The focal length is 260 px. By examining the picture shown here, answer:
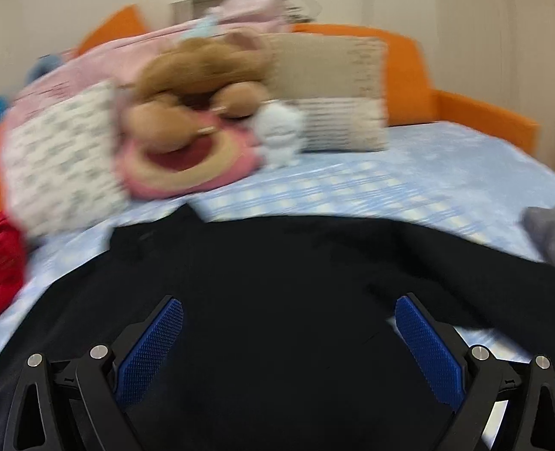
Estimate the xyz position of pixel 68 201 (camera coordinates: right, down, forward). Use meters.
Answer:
(-0.486, -0.055, 0.471)

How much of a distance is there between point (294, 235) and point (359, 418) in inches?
9.22

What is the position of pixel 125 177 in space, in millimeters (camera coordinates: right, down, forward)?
(-366, -113, 553)

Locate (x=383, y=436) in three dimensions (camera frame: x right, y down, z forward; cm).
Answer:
(7.5, 15.3, 13.4)

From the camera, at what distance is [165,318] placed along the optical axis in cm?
9.9

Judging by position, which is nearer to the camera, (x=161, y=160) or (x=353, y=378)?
(x=353, y=378)

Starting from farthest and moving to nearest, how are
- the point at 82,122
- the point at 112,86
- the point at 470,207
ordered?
the point at 112,86 > the point at 82,122 > the point at 470,207

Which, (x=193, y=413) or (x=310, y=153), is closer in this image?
(x=193, y=413)

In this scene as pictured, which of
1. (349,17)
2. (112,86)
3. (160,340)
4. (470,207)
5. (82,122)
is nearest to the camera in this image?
(160,340)

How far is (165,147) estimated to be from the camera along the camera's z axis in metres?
0.493

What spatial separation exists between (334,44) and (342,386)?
2.406 feet

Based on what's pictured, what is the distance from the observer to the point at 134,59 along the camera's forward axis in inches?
18.59

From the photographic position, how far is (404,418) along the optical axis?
140mm

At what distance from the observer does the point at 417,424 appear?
0.132 m

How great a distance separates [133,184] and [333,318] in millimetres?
540

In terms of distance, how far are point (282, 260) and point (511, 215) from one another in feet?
1.337

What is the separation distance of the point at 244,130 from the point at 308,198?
0.821 ft

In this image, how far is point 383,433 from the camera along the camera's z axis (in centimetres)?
13.6

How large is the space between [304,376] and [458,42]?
207.9cm

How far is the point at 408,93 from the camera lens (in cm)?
78.5

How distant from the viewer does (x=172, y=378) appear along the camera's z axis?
0.187 metres

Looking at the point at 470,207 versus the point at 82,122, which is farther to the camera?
the point at 82,122

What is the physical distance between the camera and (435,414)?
5.21 inches
